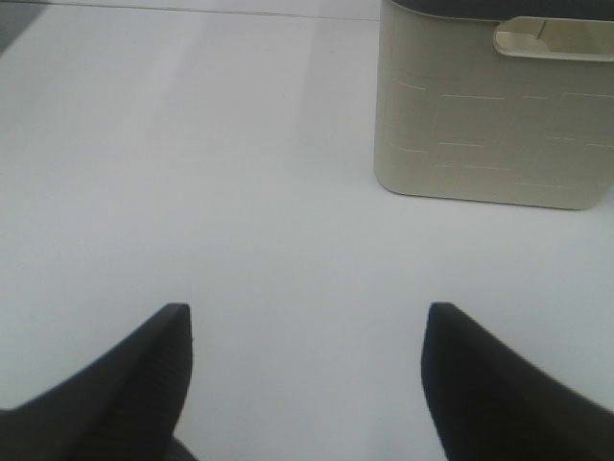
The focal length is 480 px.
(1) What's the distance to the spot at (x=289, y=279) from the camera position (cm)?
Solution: Roughly 41.4 cm.
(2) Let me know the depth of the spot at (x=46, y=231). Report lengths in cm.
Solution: Roughly 44.1 cm.
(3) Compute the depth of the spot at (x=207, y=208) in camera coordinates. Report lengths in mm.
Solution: Roughly 461 mm.
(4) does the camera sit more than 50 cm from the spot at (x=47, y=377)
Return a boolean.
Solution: False
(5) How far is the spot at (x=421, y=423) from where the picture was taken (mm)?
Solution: Roughly 342 mm.
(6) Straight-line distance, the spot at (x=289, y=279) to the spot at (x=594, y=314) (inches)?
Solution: Roughly 9.9 in.
